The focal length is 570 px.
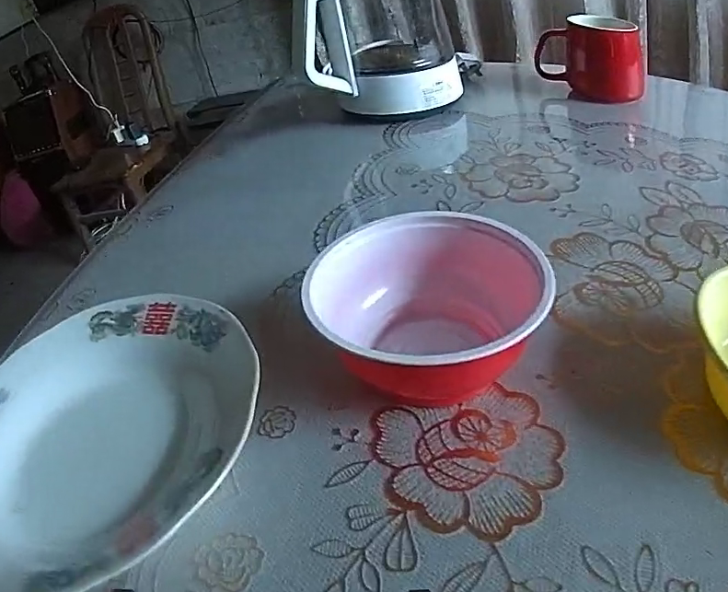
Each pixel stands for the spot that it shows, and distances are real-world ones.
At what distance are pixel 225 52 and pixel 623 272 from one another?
2.010 m

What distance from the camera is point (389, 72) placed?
0.533 metres

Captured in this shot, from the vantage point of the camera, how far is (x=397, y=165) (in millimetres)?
482

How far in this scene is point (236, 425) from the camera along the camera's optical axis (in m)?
0.233

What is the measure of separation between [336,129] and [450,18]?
131.4cm

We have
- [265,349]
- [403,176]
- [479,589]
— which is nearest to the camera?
[479,589]

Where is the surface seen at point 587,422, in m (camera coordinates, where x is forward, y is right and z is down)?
(0.249, 0.107, 0.053)

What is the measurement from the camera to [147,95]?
205.9cm

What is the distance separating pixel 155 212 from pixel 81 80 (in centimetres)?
208.4

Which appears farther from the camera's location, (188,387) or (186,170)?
(186,170)

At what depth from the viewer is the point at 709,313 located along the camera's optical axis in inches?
9.51

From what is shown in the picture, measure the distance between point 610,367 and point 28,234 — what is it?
2.748 metres

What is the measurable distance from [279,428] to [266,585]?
0.084 metres

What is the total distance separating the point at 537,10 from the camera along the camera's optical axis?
59.85 inches

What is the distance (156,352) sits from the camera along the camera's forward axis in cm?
30.3

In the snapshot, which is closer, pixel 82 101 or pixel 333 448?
pixel 333 448

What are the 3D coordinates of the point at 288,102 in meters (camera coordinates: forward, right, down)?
(0.682, -0.084, -0.247)

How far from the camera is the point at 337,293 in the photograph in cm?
28.6

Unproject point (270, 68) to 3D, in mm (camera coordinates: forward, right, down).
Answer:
(2003, -310, -875)

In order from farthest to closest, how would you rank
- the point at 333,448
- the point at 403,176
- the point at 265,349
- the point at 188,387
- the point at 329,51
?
the point at 329,51
the point at 403,176
the point at 265,349
the point at 188,387
the point at 333,448

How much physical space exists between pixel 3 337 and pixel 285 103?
1840mm

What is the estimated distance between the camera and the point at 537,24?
61.01 inches

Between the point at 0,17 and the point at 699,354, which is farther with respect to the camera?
the point at 0,17
